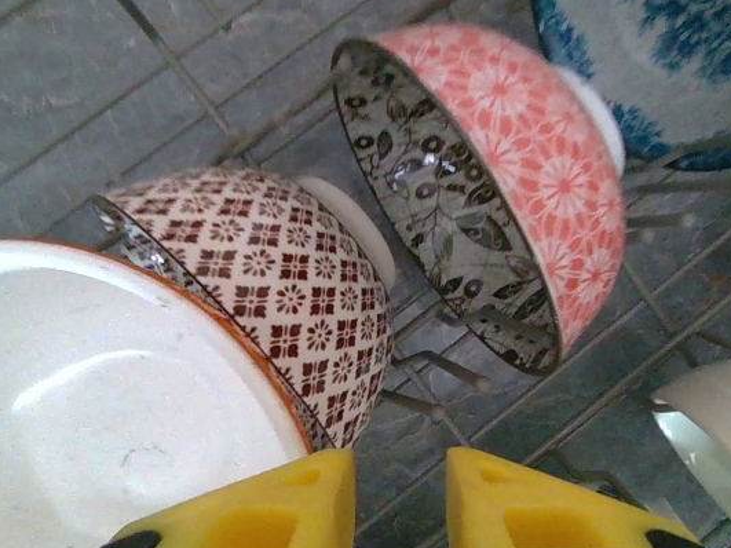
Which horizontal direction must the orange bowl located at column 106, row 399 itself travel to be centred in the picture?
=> right
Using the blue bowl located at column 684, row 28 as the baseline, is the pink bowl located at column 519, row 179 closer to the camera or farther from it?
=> closer
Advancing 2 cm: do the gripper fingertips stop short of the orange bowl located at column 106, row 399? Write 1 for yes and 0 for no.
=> 1
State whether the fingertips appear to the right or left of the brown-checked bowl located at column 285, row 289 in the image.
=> right
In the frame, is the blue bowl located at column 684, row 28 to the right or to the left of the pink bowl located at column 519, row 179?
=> right
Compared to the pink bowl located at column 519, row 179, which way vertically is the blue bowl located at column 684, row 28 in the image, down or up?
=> up
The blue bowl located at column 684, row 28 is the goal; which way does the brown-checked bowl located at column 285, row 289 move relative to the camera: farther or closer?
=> farther
